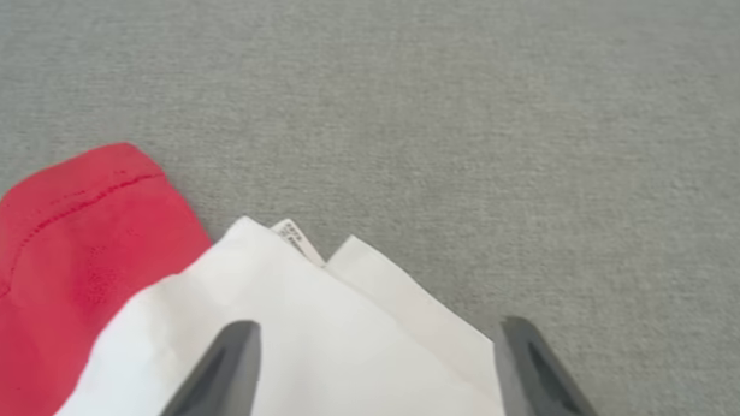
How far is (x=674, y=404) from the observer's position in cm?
18.2

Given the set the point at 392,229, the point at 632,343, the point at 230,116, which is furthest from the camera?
the point at 230,116

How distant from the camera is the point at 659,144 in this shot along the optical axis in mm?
245

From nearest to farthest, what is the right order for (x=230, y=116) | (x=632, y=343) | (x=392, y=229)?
(x=632, y=343), (x=392, y=229), (x=230, y=116)

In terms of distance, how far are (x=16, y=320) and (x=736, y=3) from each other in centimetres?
34.7

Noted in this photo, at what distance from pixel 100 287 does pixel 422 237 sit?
119mm

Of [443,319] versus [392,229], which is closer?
[443,319]

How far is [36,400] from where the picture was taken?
0.194m

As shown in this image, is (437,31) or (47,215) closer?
(47,215)

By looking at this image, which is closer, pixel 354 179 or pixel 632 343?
pixel 632 343

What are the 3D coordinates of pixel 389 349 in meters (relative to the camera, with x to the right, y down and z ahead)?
(0.006, 0.046, 0.187)

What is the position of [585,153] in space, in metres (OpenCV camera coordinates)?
(0.087, -0.022, 0.243)

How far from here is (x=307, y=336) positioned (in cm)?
19.0

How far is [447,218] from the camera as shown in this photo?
0.228m

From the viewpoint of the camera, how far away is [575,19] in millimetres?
292

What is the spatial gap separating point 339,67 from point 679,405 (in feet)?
0.643

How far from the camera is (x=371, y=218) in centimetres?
22.9

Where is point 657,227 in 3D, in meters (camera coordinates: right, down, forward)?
(0.109, 0.007, 0.221)

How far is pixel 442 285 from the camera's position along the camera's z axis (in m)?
0.210

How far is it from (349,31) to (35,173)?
0.149m

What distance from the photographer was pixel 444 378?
0.182 m

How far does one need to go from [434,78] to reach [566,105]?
0.058m

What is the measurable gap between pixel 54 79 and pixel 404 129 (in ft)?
0.528
